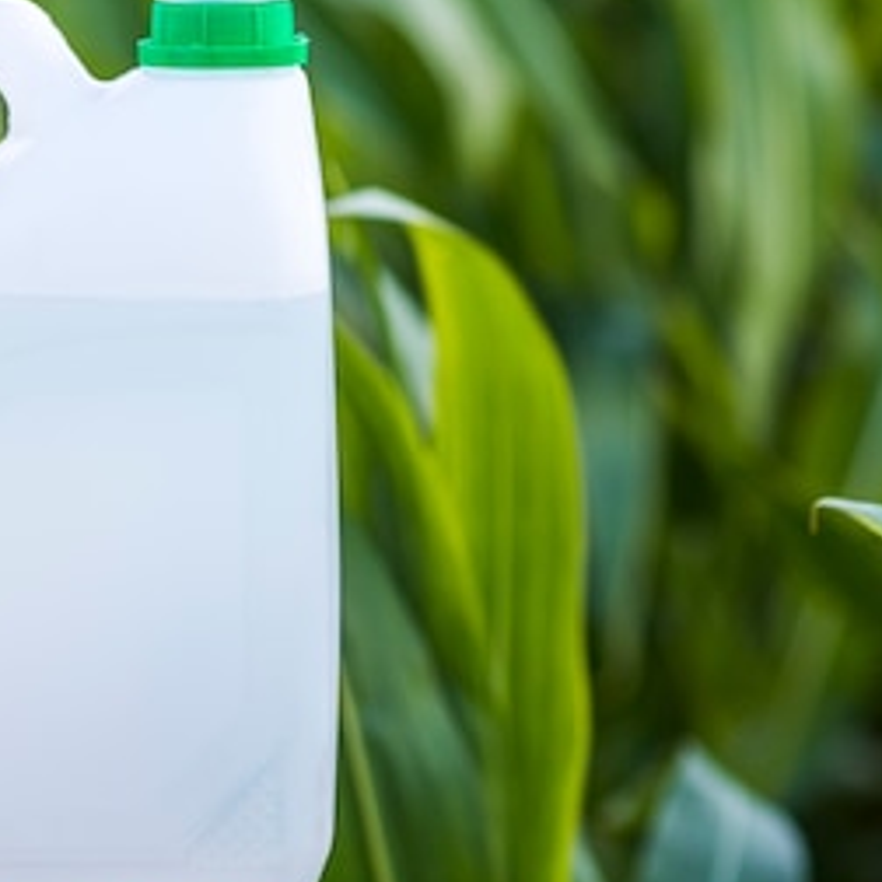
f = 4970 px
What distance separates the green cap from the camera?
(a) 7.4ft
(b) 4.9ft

(b)

